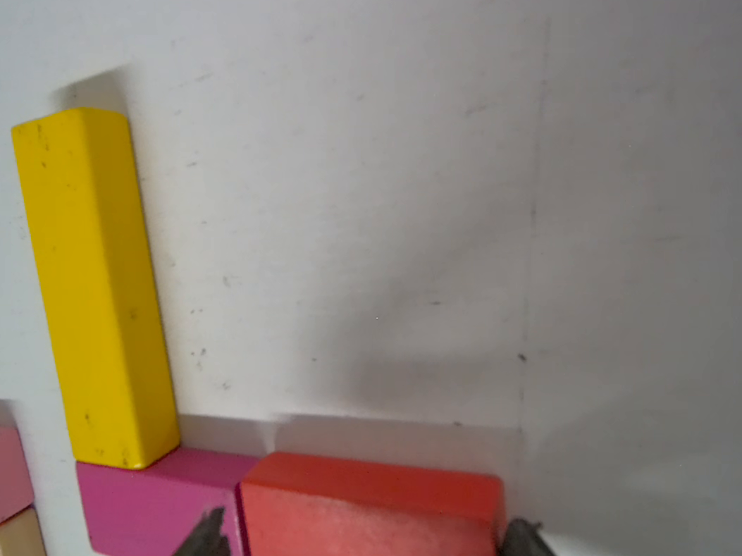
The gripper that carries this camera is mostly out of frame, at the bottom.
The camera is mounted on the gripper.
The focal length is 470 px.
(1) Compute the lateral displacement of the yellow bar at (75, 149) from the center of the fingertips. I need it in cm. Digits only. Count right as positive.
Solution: -7.5
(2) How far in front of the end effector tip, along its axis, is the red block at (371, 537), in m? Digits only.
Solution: 0.005
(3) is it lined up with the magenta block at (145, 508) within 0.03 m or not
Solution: no
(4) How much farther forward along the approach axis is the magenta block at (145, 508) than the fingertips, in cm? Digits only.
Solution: 2.9
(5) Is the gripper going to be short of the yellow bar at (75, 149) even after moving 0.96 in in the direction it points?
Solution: yes
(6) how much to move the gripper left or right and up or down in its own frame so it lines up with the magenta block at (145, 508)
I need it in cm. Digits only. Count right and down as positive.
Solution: [-6.2, 2.5]
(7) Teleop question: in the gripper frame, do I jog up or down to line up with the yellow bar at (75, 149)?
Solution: up
